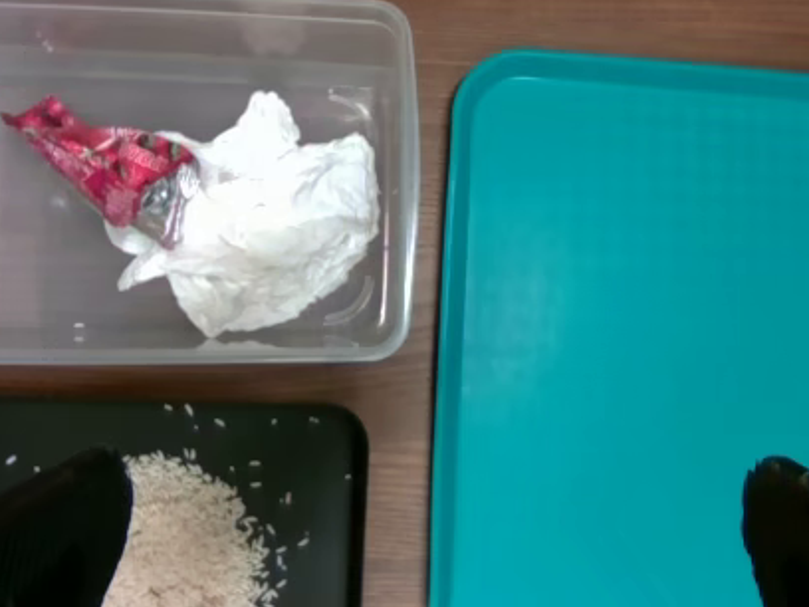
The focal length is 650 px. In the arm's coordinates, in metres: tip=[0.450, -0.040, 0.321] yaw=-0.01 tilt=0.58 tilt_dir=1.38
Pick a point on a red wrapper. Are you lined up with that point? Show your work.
Red wrapper: pixel (117, 163)
Where the gripper would land: (379, 362)
Offset right in the picture ≈ -0.150 m
Offset up in the picture ≈ 0.113 m
Picture right, in the arm's axes = (cos(yaw), sin(yaw)) = (cos(-0.01), sin(-0.01)) = (1.000, -0.010)
Picture up, in the arm's axes = (-sin(yaw), cos(yaw)) = (0.010, 1.000)
Move = offset right × picture right + offset up × picture up = -0.150 × (1.000, -0.010) + 0.113 × (0.010, 1.000) = (-0.149, 0.115) m
Target = tip + move = (0.450, -0.040) + (-0.149, 0.115) = (0.301, 0.075) m
Distance to move = √((-0.149)² + 0.115²) = 0.188 m
Lined up (within 0.02 m)? 0.188 ≥ 0.02, so no
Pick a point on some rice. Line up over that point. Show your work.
Rice: pixel (193, 560)
Where the gripper would land: (379, 362)
Offset right in the picture ≈ -0.109 m
Offset up in the picture ≈ -0.119 m
Picture right, in the arm's axes = (cos(yaw), sin(yaw)) = (cos(-0.01), sin(-0.01)) = (1.000, -0.010)
Picture up, in the arm's axes = (-sin(yaw), cos(yaw)) = (0.010, 1.000)
Move = offset right × picture right + offset up × picture up = -0.109 × (1.000, -0.010) + (-0.119) × (0.010, 1.000) = (-0.110, -0.118) m
Target = tip + move = (0.450, -0.040) + (-0.110, -0.118) = (0.340, -0.158) m
Distance to move = √((-0.110)² + (-0.118)²) = 0.161 m
Lined up already (within 0.02 m)? 0.161 ≥ 0.02, so no
